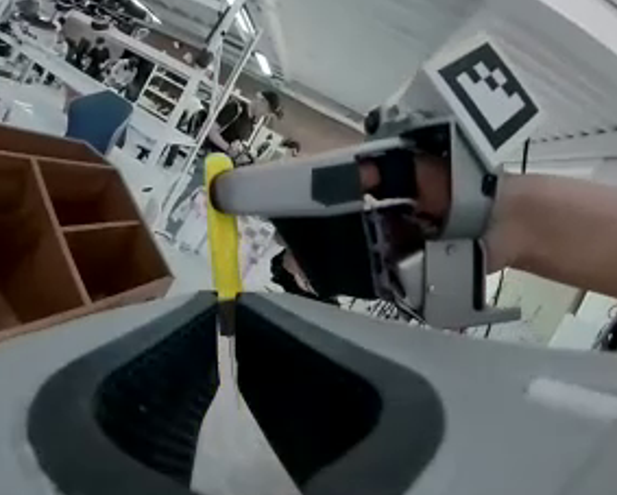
The yellow bar at (221, 234) and the point at (515, 38) sit about 3.1 m from each other.
Checking the point at (515, 38) against the yellow bar at (221, 234), the farther from the camera turns out to be the point at (515, 38).
The point at (474, 7) sits 2.0 m from the camera.
From the point at (402, 138) to the point at (386, 46) it is 3.8 m.
The distance from the camera to the point at (40, 238) comes out to 0.2 m.
